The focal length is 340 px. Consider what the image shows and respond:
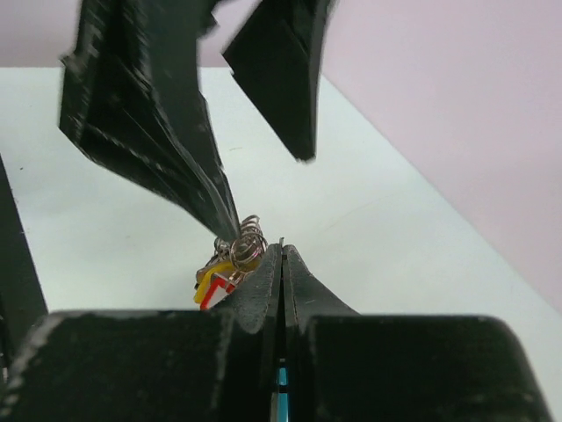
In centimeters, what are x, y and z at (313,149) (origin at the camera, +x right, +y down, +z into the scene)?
(1.7, -3.7, 20.2)

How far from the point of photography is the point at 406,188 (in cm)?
68.3

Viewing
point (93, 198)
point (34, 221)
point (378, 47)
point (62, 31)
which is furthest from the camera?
point (378, 47)

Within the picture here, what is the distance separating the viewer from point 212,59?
2.437 ft

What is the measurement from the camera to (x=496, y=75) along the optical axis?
0.588 meters

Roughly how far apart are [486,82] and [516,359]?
0.707m

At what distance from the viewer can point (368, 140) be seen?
2.469 ft

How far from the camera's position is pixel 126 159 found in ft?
0.487

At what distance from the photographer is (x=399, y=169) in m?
0.721

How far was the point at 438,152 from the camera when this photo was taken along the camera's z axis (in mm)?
702

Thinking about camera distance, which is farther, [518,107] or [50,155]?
[518,107]

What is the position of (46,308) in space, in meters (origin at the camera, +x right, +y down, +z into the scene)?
(-0.231, 0.092, 0.329)

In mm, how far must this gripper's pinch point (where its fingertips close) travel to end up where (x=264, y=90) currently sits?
95

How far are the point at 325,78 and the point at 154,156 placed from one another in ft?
2.680

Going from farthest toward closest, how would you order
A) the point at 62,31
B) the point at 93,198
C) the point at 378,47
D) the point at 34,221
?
the point at 378,47, the point at 62,31, the point at 93,198, the point at 34,221

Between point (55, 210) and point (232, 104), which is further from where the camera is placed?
point (232, 104)

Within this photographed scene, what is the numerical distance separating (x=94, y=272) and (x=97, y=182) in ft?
0.434

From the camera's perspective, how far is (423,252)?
57.8cm

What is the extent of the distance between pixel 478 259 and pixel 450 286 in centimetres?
11.3

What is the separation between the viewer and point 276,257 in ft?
0.407

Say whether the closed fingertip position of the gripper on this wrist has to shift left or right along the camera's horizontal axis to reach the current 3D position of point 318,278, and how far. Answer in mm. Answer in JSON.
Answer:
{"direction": "right", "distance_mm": 47}

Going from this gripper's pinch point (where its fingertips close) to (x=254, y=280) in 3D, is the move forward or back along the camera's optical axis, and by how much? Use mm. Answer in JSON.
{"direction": "back", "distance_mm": 49}

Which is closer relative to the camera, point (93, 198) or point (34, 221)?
point (34, 221)

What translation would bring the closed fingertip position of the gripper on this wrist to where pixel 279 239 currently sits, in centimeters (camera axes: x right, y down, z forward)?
(-0.6, 2.0, 33.6)

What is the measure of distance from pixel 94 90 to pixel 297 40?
95 mm

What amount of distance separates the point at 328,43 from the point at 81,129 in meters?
0.833

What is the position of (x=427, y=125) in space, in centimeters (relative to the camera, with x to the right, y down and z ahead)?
(29.4, -18.2, 70.5)
